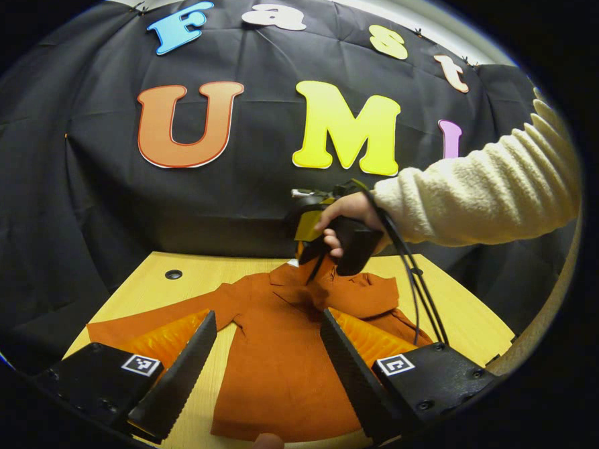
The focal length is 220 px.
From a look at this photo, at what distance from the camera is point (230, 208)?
22.86 inches

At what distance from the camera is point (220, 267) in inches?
24.44

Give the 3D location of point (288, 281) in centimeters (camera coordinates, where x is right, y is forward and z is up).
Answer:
(-2.8, 59.6, -18.5)

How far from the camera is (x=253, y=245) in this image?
0.670m

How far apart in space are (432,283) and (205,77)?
102.6cm

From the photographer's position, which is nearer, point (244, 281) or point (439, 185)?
point (439, 185)

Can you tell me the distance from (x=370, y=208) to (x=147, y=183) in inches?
22.76

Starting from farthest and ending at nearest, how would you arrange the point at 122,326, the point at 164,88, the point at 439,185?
the point at 164,88, the point at 122,326, the point at 439,185

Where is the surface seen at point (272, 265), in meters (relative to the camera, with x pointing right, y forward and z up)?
(-0.085, 0.680, -0.150)

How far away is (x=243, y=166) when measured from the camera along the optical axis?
1.778ft

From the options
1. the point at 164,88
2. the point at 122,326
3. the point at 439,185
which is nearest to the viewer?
the point at 439,185

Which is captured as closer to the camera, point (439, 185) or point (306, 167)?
point (439, 185)

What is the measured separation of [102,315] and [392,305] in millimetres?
709

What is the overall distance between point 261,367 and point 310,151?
0.580 m

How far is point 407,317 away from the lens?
1.475ft

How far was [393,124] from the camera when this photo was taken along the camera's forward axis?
22.59 inches

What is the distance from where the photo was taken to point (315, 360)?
315 mm

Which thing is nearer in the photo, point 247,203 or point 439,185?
point 439,185

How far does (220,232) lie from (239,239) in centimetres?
6.6

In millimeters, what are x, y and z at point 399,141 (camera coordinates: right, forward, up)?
(333, 596, 304)

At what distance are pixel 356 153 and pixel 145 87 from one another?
679mm

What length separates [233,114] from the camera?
0.489 metres

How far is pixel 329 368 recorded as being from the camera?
29.5 cm
